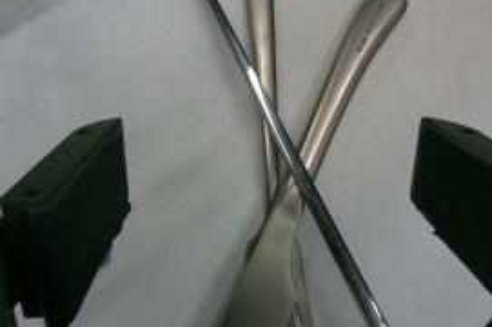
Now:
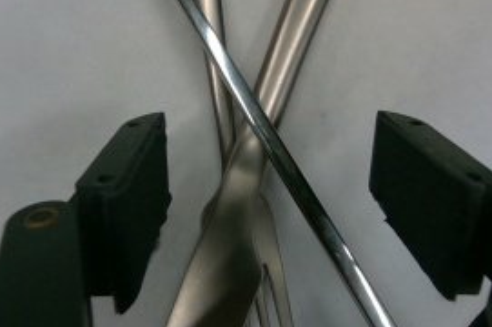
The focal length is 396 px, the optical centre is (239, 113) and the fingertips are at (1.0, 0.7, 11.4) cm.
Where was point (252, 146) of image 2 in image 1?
[293, 193]
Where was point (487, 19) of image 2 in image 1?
[467, 115]
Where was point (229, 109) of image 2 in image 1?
[277, 164]
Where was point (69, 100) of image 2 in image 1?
[155, 147]
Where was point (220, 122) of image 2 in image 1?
[268, 175]
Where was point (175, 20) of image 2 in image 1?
[239, 95]
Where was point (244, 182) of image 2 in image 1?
[284, 224]
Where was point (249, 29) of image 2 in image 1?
[294, 107]
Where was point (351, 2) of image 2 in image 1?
[369, 94]
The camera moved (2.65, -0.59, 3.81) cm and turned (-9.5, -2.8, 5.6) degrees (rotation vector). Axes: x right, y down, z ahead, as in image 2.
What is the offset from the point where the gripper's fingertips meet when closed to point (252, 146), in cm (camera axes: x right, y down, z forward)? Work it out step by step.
In image 1: (293, 193)
Lens distortion: small
Without the rotation = (293, 193) rotated by (9.5, 2.8, -5.6) degrees = (316, 120)
Shift in x = 316 - 252 = 64 px
Pixels from centre = 316 - 239 = 77 px
Depth = (focal length * move right - pixels from centre * move ahead) / shift = (396 * 2.65 - 77 * 3.81) / 64 = (1049.4 - 293.37) / 64 = 756.03 / 64 = 11.8 cm
Right of the camera = (x - centre x) * depth / focal length = (252 - 239) * 11.8 / 396 = 0.4 cm
Down from the camera = (y - centre y) * depth / focal length = (146 - 113) * 11.8 / 396 = 1.0 cm
From the fingertips = (right, down, depth) - fingertips = (0.4, 1.0, 11.8) - (1.0, 0.7, 11.4) = (-0.6, 0.3, 0.4) cm
Between the fingers? yes
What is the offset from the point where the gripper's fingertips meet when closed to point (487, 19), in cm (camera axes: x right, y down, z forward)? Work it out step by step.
In image 1: (467, 115)
Lens distortion: small
Without the rotation = (467, 115) rotated by (9.5, 2.8, -5.6) degrees = (494, 23)
Shift in x = 494 - 487 = 7 px, too small to triangulate
Depth ≈ 14.0 cm
Right of the camera ≈ 8.9 cm
Down from the camera ≈ -3.4 cm
From the fingertips = (right, down, depth) - fingertips = (8.9, -3.4, 14.0) - (1.0, 0.7, 11.4) = (7.9, -4.1, 2.6) cm
Between the fingers? no
